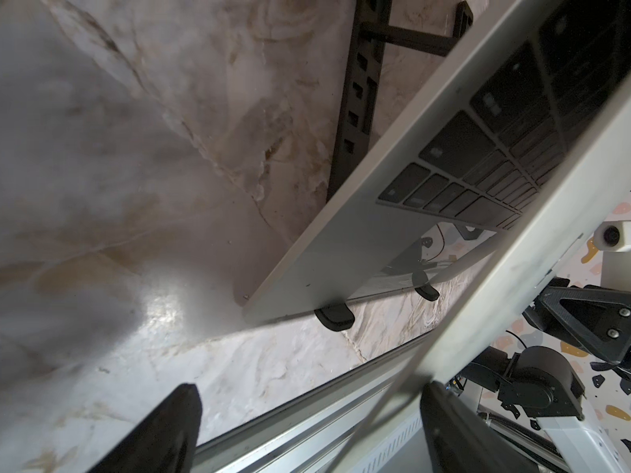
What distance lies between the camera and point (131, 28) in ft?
0.326

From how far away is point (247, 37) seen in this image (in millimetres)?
129

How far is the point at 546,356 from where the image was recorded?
1.265ft

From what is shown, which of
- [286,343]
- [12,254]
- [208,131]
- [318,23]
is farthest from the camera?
[286,343]

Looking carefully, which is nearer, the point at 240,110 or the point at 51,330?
the point at 51,330

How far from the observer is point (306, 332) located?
190mm

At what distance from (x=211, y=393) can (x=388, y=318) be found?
0.599 feet

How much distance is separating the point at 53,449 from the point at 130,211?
94 millimetres

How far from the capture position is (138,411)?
0.121m

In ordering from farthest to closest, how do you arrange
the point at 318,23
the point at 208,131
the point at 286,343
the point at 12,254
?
the point at 286,343 → the point at 318,23 → the point at 208,131 → the point at 12,254

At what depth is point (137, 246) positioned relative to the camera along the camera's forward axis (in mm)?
111

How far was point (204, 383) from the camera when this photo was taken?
0.464 ft

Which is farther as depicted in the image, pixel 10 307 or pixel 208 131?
pixel 208 131

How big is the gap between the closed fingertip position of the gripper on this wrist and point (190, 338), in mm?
74

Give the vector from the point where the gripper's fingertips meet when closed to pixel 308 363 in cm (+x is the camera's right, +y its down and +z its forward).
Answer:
(-0.4, 3.7, 10.4)

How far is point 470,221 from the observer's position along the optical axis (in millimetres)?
169

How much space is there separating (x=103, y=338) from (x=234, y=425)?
96mm

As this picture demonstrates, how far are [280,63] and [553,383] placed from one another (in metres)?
0.488

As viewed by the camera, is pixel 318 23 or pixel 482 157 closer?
pixel 482 157

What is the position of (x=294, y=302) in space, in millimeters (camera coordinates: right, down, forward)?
(-12, 36, 151)

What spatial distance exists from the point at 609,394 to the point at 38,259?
33.83 inches

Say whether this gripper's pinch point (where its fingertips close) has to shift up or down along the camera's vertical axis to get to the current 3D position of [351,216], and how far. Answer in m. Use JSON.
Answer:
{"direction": "up", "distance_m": 0.061}

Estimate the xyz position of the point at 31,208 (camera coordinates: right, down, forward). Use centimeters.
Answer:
(-9.5, -0.9, 8.8)

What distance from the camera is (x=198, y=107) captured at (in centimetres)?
11.9

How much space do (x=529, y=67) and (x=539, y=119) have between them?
35mm

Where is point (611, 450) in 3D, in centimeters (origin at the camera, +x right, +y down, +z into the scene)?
(39.7, 26.8, 34.9)

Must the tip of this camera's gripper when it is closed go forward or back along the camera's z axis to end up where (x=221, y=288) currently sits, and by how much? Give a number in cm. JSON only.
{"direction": "forward", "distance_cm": 4.6}
